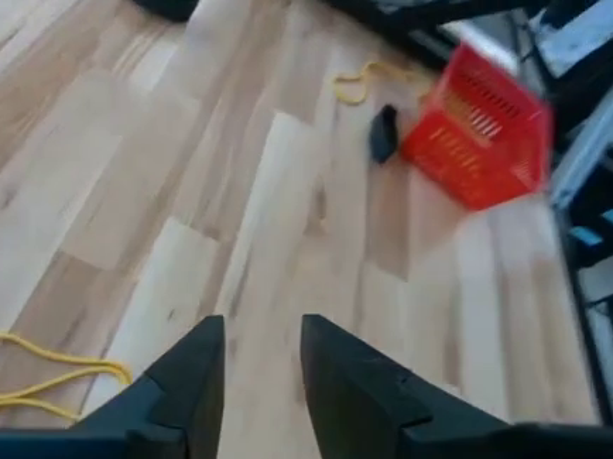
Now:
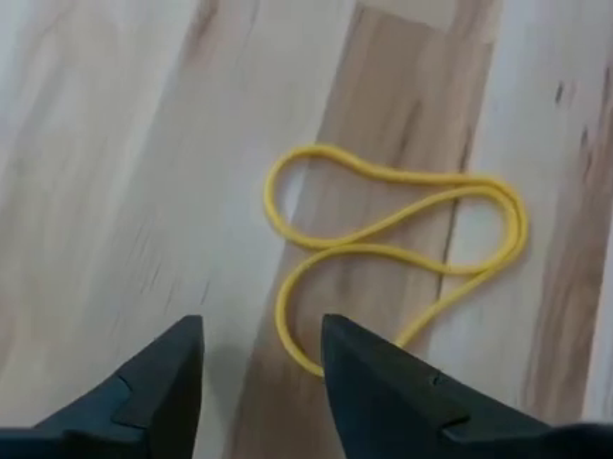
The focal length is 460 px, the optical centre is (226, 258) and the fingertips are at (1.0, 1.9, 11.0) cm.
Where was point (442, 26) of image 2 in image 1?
[108, 268]
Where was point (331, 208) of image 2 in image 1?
[8, 375]
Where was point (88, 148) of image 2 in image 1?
out of view
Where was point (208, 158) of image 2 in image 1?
out of view
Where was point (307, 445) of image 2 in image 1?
out of view
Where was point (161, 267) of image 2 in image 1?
out of view
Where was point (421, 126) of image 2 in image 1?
[82, 328]
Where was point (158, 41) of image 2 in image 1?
out of view
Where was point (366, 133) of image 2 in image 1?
[44, 329]
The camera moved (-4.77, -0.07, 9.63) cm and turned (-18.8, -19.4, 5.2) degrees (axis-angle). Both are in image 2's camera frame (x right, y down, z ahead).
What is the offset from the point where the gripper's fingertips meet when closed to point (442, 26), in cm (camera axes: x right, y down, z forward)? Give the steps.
Same point in image 1: (108, 268)
Lens distortion: small
Without the rotation = (108, 268) rotated by (18.8, 19.4, -5.2) degrees = (260, 117)
Parallax in x = 260 - 442 = -182 px
Pixels from centre = 260 - 226 = 34 px
Depth = (focal length * move right - pixels from centre * move ahead) / parallax = (460 * (-4.77) - 34 * 9.63) / (-182) = (-2194.2 - 327.42) / (-182) = -2521.62 / (-182) = 13.9 cm
Right of the camera ≈ 6.6 cm
Down from the camera ≈ -7.2 cm
From the fingertips = (right, down, depth) - fingertips = (6.6, -7.2, 13.9) - (1.0, 1.9, 11.0) = (5.6, -9.1, 2.9) cm
Between the fingers? no
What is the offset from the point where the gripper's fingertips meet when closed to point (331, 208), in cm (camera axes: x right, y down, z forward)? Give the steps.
Same point in image 1: (8, 375)
Lens distortion: small
Without the rotation = (8, 375) rotated by (18.8, 19.4, -5.2) degrees = (186, 227)
Parallax in x = 186 - 331 = -145 px
Pixels from centre = 186 - 226 = -40 px
Depth = (focal length * move right - pixels from centre * move ahead) / parallax = (460 * (-4.77) - (-40) * 9.63) / (-145) = (-2194.2 - (-385.2)) / (-145) = -1809 / (-145) = 12.5 cm
Right of the camera = (x - centre x) * depth / focal length = (331 - 226) * 12.5 / 460 = 2.9 cm
Down from the camera = (y - centre y) * depth / focal length = (208 - 258) * 12.5 / 460 = -1.4 cm
From the fingertips = (right, down, depth) - fingertips = (2.9, -1.4, 12.5) - (1.0, 1.9, 11.0) = (1.9, -3.3, 1.5) cm
Between the fingers? no
